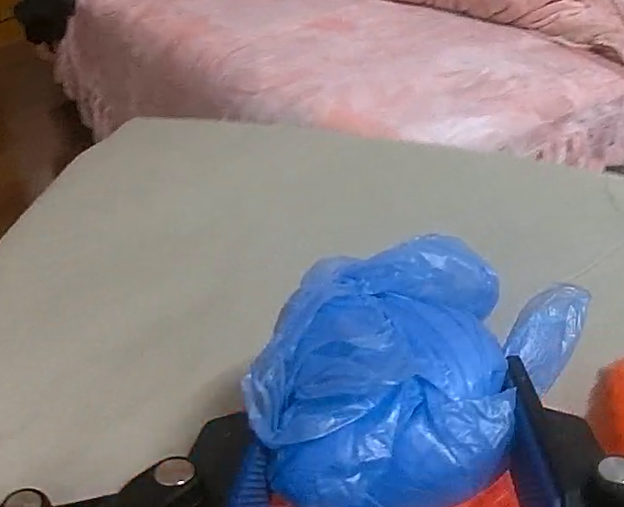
Please compute the straight-line distance between the spot at pixel (59, 312) and the spot at pixel (473, 472). Measure in cm. Round it. Number only. 24
Now determine: the spot at pixel (440, 426) or the spot at pixel (59, 312), which is farther from the camera? spot at pixel (59, 312)
The spot at pixel (299, 174) or the spot at pixel (104, 32): which one is farther away from the camera? spot at pixel (104, 32)
